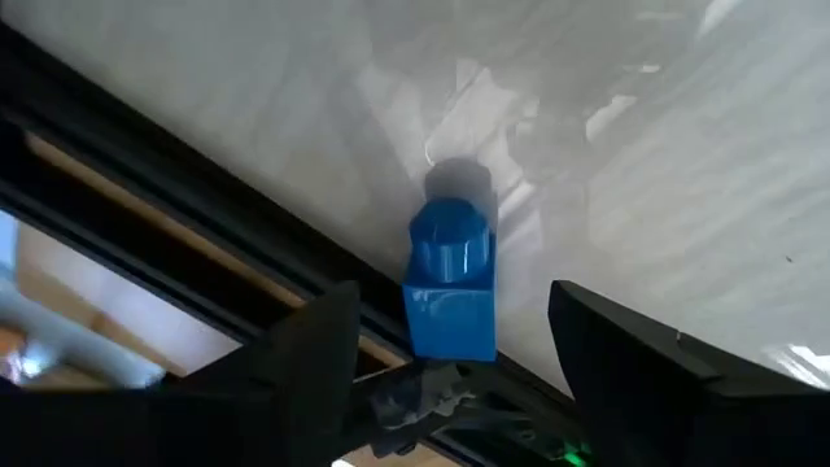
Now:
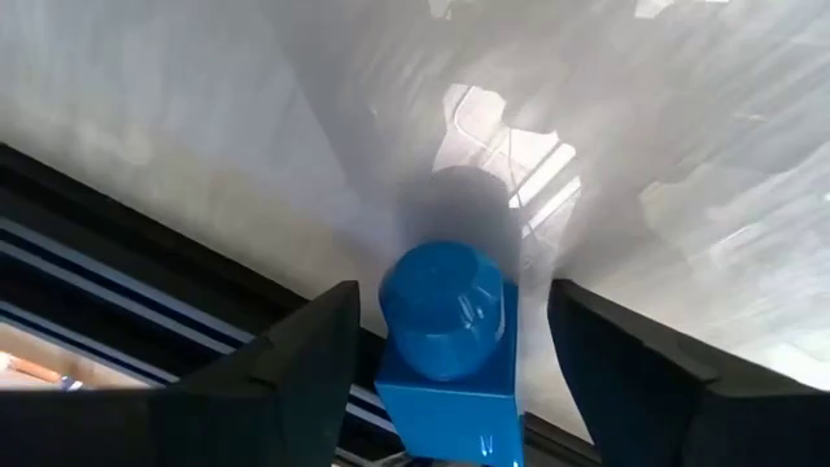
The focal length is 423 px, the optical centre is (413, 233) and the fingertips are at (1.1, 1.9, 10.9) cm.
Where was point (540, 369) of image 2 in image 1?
[508, 307]
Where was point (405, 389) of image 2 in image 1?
[423, 290]
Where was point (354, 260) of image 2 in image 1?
[374, 206]
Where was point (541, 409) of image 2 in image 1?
[508, 345]
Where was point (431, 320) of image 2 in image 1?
[444, 236]
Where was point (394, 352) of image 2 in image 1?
[417, 263]
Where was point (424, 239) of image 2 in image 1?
[435, 196]
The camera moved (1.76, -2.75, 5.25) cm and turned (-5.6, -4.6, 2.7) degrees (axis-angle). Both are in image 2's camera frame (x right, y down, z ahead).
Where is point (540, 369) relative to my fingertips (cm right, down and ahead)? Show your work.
Match in image 1: (508, 307)
Lens distortion: small
Corrected for the turn = (508, 307) rotated by (5.6, 4.6, -2.7) degrees = (546, 261)
Parallax in y = 261 - 369 = -108 px
Pixels from centre = 261 - 233 = 28 px
Depth = (focal length * move down - pixels from centre * move ahead) / parallax = (423 * (-2.75) - 28 * 5.25) / (-108) = (-1163.25 - 147) / (-108) = -1310.25 / (-108) = 12.1 cm
Right of the camera = (x - centre x) * depth / focal length = (540 - 413) * 12.1 / 423 = 3.6 cm
Down from the camera = (y - centre y) * depth / focal length = (369 - 233) * 12.1 / 423 = 3.9 cm
From the fingertips = (right, down, depth) - fingertips = (3.6, 3.9, 12.1) - (1.1, 1.9, 10.9) = (2.5, 2.0, 1.2) cm
Between the fingers? no
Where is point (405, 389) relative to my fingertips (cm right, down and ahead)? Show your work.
Match in image 1: (423, 290)
Lens distortion: small
Corrected for the turn = (423, 290) rotated by (5.6, 4.6, -2.7) degrees = (459, 247)
Parallax in y = 247 - 389 = -142 px
Pixels from centre = 247 - 233 = 14 px
Depth = (focal length * move down - pixels from centre * move ahead) / parallax = (423 * (-2.75) - 14 * 5.25) / (-142) = (-1163.25 - 73.5) / (-142) = -1236.75 / (-142) = 8.7 cm
Right of the camera = (x - centre x) * depth / focal length = (405 - 413) * 8.7 / 423 = -0.2 cm
Down from the camera = (y - centre y) * depth / focal length = (389 - 233) * 8.7 / 423 = 3.2 cm
From the fingertips = (right, down, depth) - fingertips = (-0.2, 3.2, 8.7) - (1.1, 1.9, 10.9) = (-1.3, 1.3, -2.2) cm
Between the fingers? maybe
